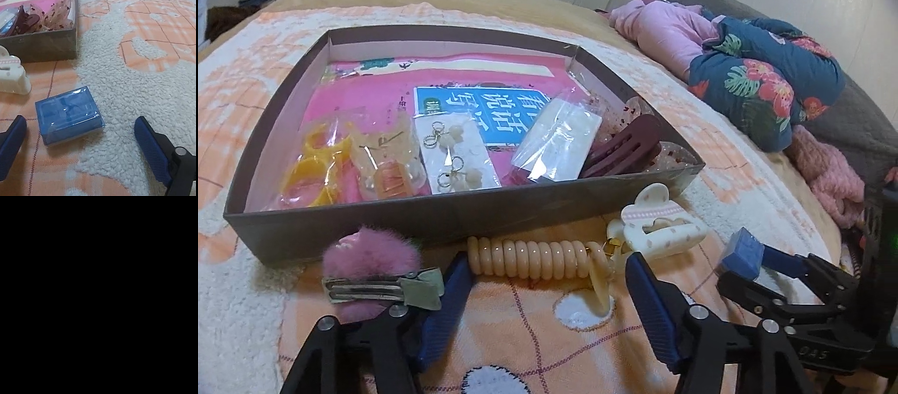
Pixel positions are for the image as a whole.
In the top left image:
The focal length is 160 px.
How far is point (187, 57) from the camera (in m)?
0.166
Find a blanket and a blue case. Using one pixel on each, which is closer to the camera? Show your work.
Blanket: pixel (173, 67), depth ≈ 15.4 cm
Blue case: pixel (69, 114), depth ≈ 10.1 cm
Depths: 10.1 < 15.4
Answer: blue case
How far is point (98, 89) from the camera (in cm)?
14.2
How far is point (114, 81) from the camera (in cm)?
14.5
